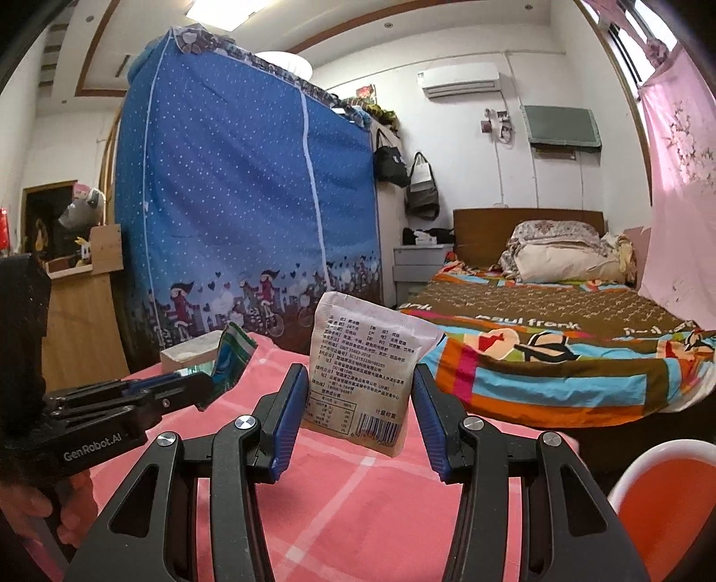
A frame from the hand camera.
Question: Would you say the white snack packet at x=367, y=372 sits under 0.7 feet away from the camera? True or false?
Answer: True.

Question: How far apart are the carton at x=195, y=352 and the white snack packet at x=367, y=372 in real space, point to point?
Answer: Approx. 1.1 feet.

Question: how much deeper in the frame is point x=456, y=108 than point x=347, y=163
Answer: Approx. 1.8 feet.

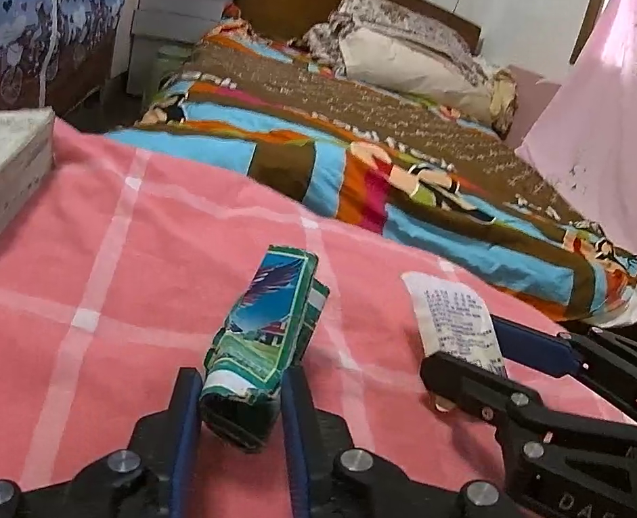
Question: Would you say point x=7, y=294 sits under 0.25 feet away from the camera? True or false?
Answer: False.

Question: How far apart are the green wrapper at x=272, y=321 and point x=199, y=512 in real space, point to point?
Answer: Approx. 0.2 feet.

Question: how much deeper in the frame is point x=365, y=87 than point x=248, y=114
Answer: Approx. 2.9 feet.

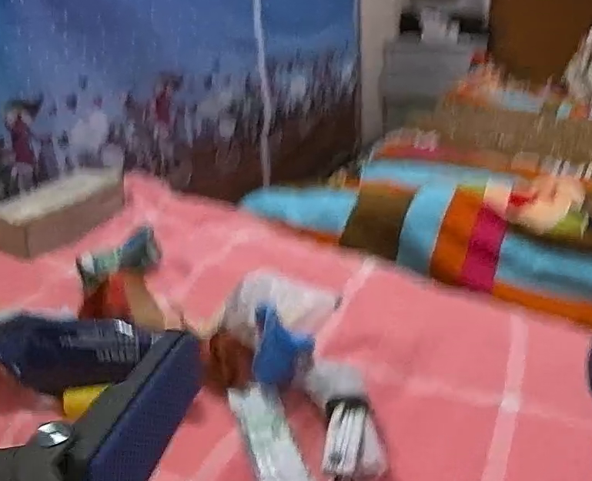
Question: Would you say the blue wrapper at x=72, y=350 sits under 1 foot away from the camera? True or false?
Answer: True.

Question: How far apart are point x=68, y=198 and the blue wrapper at x=72, y=350 in real space, point to point?
Answer: Approx. 0.8 feet.

